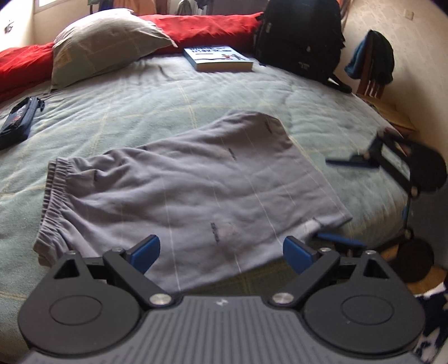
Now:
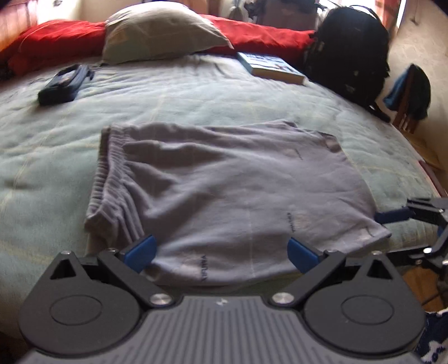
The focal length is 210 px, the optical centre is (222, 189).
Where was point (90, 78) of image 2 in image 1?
[40, 110]
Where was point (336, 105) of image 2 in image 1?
[288, 86]
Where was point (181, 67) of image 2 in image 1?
[125, 77]
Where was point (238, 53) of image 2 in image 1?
[185, 49]
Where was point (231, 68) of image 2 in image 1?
[176, 68]
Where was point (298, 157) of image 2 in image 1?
[232, 157]
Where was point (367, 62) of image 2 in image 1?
[319, 36]
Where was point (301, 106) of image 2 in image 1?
[246, 96]
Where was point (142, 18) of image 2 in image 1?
[84, 35]
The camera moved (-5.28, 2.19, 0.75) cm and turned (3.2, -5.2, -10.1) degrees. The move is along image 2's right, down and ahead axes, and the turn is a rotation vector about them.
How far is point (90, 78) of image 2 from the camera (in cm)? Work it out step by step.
In image 1: (40, 110)
Lens distortion: too large to triangulate
Estimated depth ≈ 37.9 cm
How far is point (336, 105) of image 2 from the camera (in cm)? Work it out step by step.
In image 1: (288, 86)
Lens distortion: too large to triangulate
Estimated depth ≈ 51.0 cm
